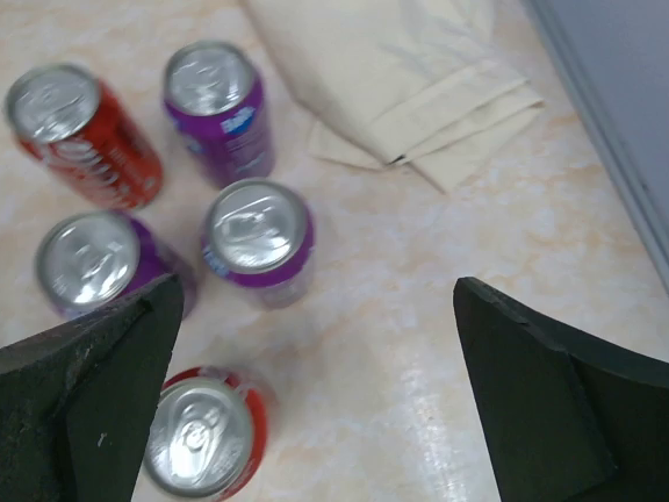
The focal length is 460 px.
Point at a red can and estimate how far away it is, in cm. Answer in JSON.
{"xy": [64, 113], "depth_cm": 26.3}
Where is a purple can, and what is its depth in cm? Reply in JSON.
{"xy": [213, 90], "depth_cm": 27.2}
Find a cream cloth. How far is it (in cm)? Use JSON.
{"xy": [375, 30], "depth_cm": 37.4}
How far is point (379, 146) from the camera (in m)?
0.36
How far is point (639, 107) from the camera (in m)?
0.41
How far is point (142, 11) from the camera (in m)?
0.43
